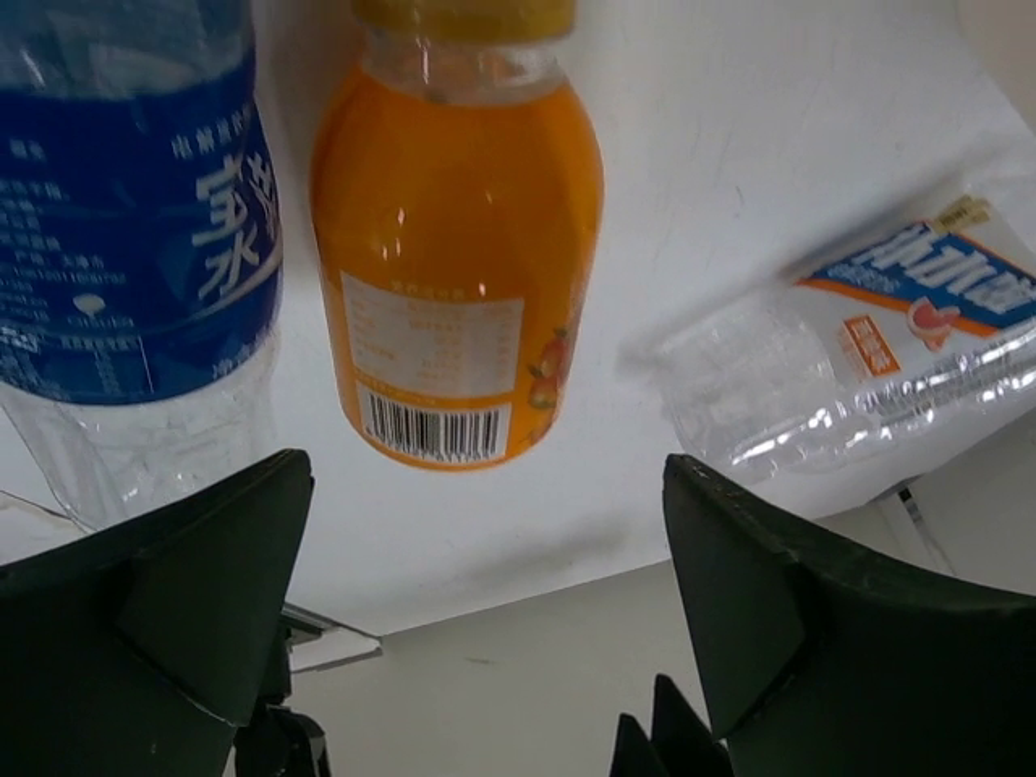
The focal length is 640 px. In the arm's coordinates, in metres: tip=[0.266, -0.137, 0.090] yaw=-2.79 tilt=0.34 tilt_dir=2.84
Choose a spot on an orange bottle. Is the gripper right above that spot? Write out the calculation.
Orange bottle: at (458, 177)
Spot straight below the gripper: (477, 446)
Gap right in the picture ≈ 0.006 m (measured in the arm's xy plane; from this camera angle, the point appears left of the landing spot)
Gap up in the picture ≈ 0.061 m
Picture right, in the arm's axes = (cos(yaw), sin(yaw)) = (cos(-2.79), sin(-2.79)) = (-0.939, -0.344)
Picture up, in the arm's axes = (-sin(yaw), cos(yaw)) = (0.344, -0.939)
Move = gap right × picture right + gap up × picture up = 0.006 × (-0.939, -0.344) + 0.061 × (0.344, -0.939) = (0.015, -0.059) m
Goal = tip + move = (0.266, -0.137) + (0.015, -0.059) = (0.281, -0.196) m
Length of the move = √(0.015² + (-0.059)²) = 0.061 m
Lined up (within 0.02 m)? 0.061 ≥ 0.02, so no
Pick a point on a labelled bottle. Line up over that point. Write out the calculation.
Labelled bottle: at (141, 227)
Spot straight below the gripper: (477, 446)
Gap right in the picture ≈ -0.041 m
Gap up in the picture ≈ 0.073 m
Picture right, in the arm's axes = (cos(yaw), sin(yaw)) = (cos(-2.79), sin(-2.79)) = (-0.939, -0.344)
Picture up, in the arm's axes = (-sin(yaw), cos(yaw)) = (0.344, -0.939)
Move = gap right × picture right + gap up × picture up = -0.041 × (-0.939, -0.344) + 0.073 × (0.344, -0.939) = (0.064, -0.054) m
Goal = tip + move = (0.266, -0.137) + (0.064, -0.054) = (0.330, -0.191) m
Length of the move = √(0.064² + (-0.054)²) = 0.084 m
Lined up to begin with (within 0.02 m)? 0.084 ≥ 0.02, so no
